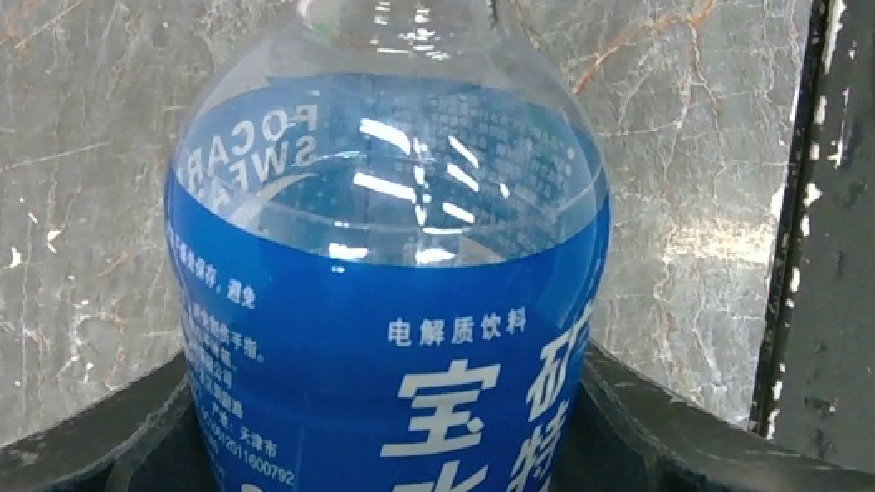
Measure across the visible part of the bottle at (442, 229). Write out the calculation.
Real size: about 5.6 cm
Endpoints: (166, 229), (608, 229)
Size in pixels = 608 - 166 = 442 px
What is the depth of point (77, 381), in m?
0.343
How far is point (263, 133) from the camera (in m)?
0.083
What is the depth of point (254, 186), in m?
0.081
